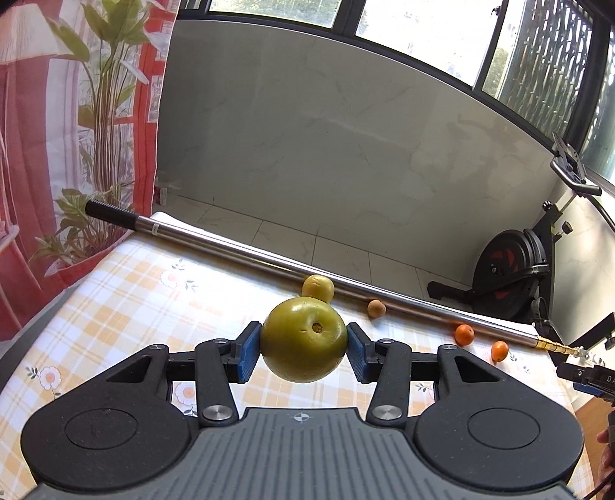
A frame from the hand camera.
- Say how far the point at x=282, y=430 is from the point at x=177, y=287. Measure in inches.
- 14.0 inches
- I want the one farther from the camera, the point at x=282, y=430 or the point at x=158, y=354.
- The point at x=158, y=354
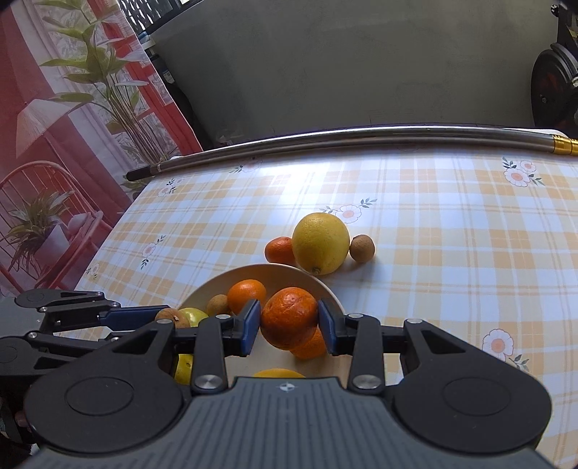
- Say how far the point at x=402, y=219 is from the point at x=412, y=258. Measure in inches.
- 2.1 inches
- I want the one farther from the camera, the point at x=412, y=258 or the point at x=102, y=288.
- The point at x=102, y=288
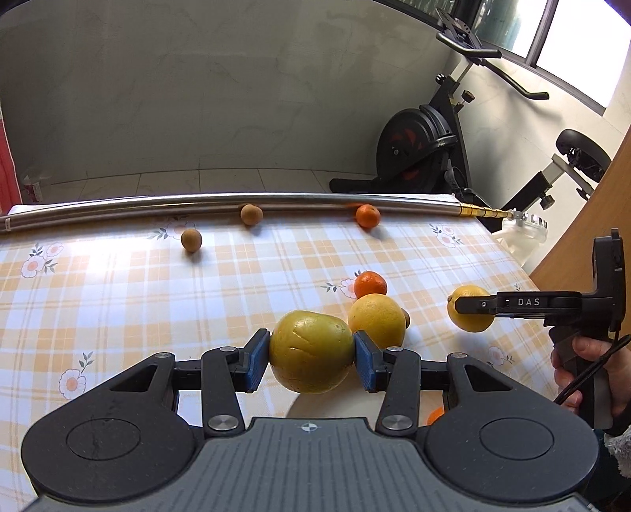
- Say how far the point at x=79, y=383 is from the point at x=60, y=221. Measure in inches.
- 9.1 inches
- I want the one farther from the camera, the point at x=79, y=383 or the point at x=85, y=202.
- The point at x=85, y=202
